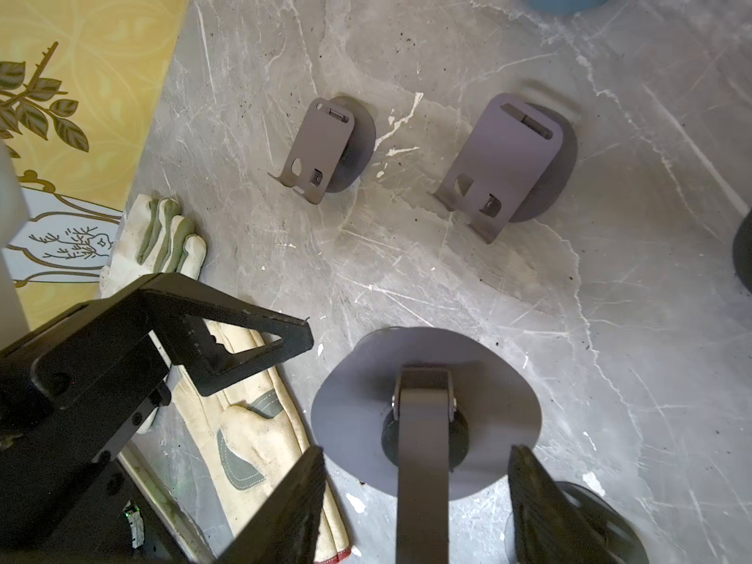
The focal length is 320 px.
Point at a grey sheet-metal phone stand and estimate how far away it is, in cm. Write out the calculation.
Pixel: (331, 149)
Edge pixels: (302, 196), (357, 101)
Size in the image = √((357 − 302)² + (196 − 101)²) = 110 px
True size ≈ 9.7 cm
Depth = focal length × true size / size in the image = 320 × 9.7 / 110 = 28.2 cm
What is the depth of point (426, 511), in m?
0.085
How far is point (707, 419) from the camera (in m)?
0.188
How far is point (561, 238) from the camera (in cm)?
22.4
